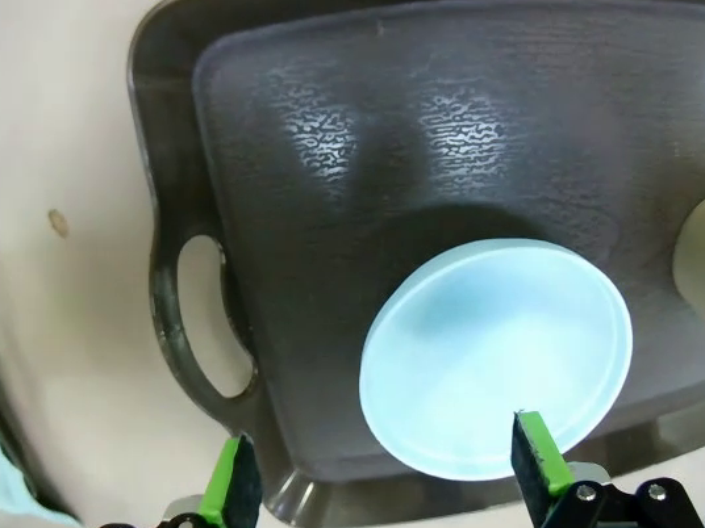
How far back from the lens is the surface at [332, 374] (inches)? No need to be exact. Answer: approximately 10in
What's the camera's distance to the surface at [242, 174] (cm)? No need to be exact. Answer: approximately 20cm
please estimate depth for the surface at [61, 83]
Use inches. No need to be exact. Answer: approximately 7in
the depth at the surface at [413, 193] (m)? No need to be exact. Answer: approximately 0.21m
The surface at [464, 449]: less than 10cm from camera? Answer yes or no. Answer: no
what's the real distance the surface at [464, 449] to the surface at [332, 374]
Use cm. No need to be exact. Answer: approximately 8cm
